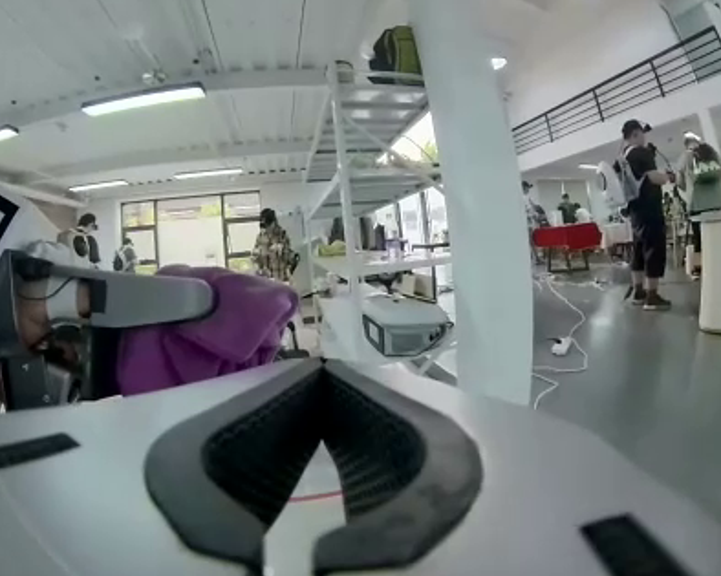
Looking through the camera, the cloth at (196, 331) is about 17 cm away.
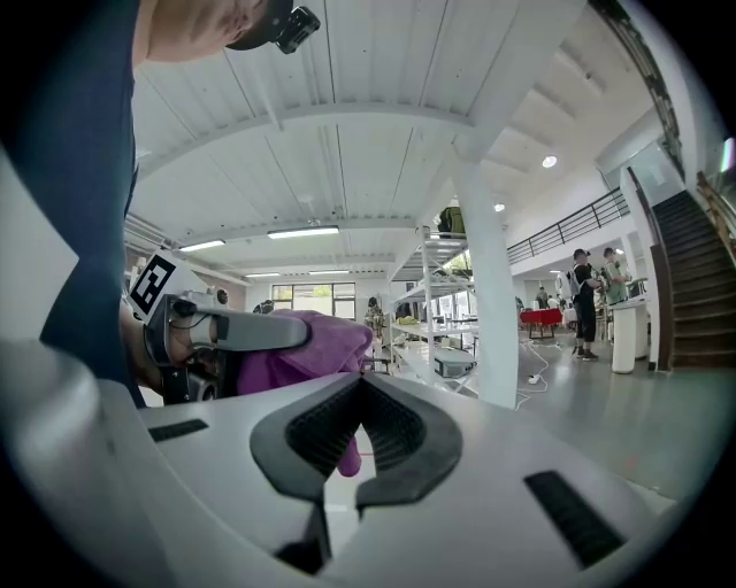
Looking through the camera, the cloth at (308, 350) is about 14 cm away.
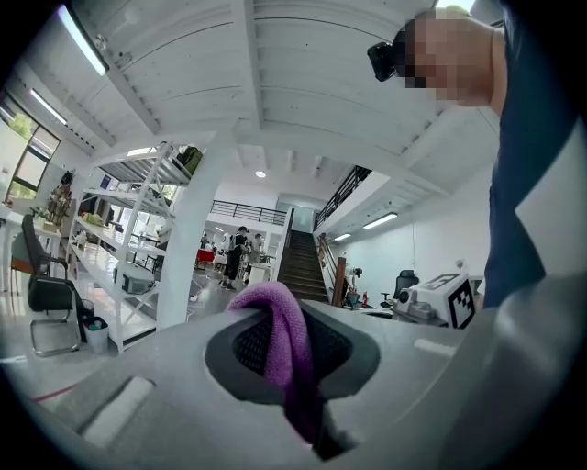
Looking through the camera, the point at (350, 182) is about 385 cm away.
